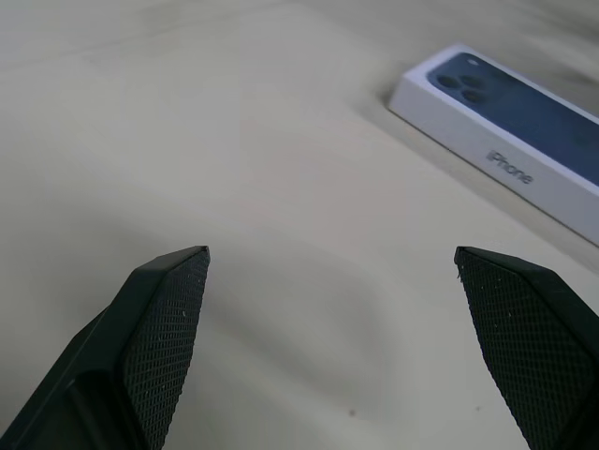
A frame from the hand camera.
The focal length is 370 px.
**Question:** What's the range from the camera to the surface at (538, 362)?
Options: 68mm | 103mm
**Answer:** 68mm

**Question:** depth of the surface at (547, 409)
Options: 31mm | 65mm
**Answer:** 65mm

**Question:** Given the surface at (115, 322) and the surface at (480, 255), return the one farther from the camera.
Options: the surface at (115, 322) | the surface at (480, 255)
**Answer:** the surface at (480, 255)

